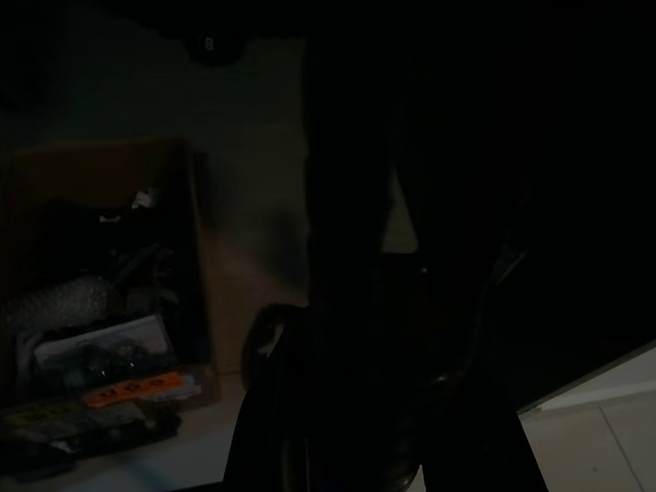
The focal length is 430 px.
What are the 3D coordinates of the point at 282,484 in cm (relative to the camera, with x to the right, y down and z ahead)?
(-0.7, 3.5, 6.4)

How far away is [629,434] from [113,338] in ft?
2.482

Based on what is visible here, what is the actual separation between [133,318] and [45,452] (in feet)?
0.624

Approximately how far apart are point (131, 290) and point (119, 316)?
4.0cm

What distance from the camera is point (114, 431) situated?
0.551m

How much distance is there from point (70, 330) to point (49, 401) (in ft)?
0.333

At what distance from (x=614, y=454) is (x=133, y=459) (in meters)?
0.685

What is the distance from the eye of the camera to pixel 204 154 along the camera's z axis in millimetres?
815

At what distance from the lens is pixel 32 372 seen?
515 millimetres

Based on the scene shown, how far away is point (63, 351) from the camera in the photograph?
0.508 metres

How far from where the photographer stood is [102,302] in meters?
0.531

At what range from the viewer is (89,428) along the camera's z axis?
53.4cm

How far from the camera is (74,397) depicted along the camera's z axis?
454 millimetres

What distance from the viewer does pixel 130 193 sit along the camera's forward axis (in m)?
0.718

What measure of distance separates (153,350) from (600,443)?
2.161 feet

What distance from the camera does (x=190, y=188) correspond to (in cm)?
63.0

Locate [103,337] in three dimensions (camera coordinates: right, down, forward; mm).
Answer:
(-269, 110, 510)

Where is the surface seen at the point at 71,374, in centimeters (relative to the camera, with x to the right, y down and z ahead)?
(-28.6, 14.4, 47.5)
